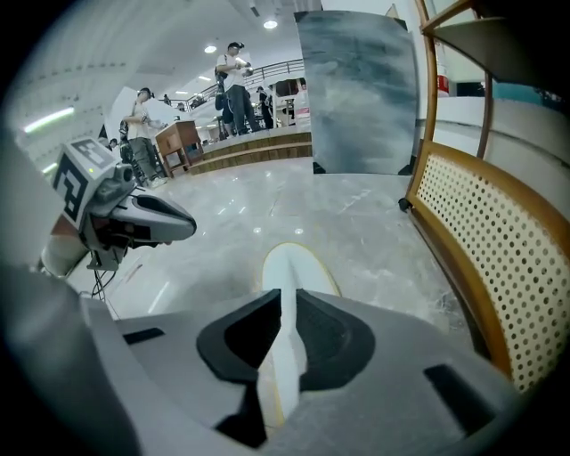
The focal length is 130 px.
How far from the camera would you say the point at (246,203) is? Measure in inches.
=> Estimated at 19.3 in.
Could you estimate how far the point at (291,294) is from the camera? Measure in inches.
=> Roughly 7.5 in.
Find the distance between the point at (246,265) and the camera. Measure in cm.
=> Roughly 25.6 cm.
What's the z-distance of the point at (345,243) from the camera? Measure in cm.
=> Close to 26.7 cm.
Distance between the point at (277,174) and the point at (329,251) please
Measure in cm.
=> Just about 61.9 cm.
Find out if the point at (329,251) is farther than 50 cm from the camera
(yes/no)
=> No
